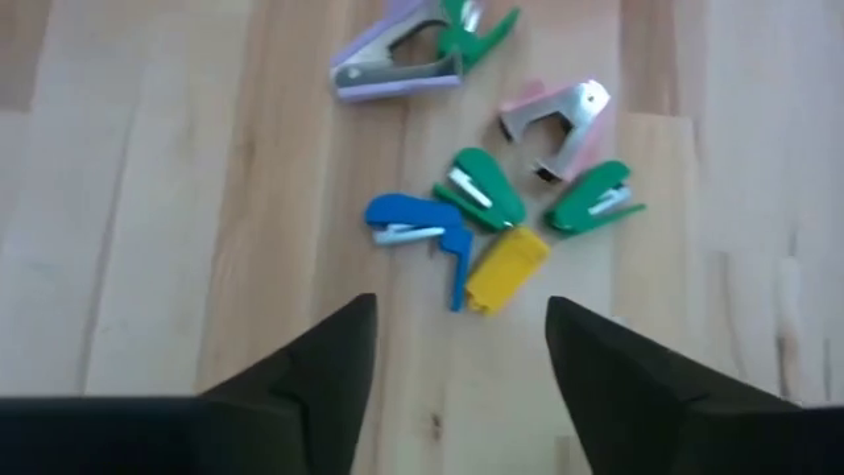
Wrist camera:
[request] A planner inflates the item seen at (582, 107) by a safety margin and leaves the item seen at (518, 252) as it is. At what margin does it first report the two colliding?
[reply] 2.2 centimetres
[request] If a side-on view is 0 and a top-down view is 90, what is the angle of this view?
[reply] 82°
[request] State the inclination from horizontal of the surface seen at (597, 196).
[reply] 8°
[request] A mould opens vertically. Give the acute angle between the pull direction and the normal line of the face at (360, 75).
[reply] 9°
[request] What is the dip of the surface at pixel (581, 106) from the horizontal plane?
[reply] 12°
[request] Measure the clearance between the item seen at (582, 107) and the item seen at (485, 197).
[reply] 1.0 centimetres
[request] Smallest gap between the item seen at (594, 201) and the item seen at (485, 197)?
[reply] 1.1 centimetres
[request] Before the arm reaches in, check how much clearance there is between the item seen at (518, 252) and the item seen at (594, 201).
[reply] 1.0 centimetres
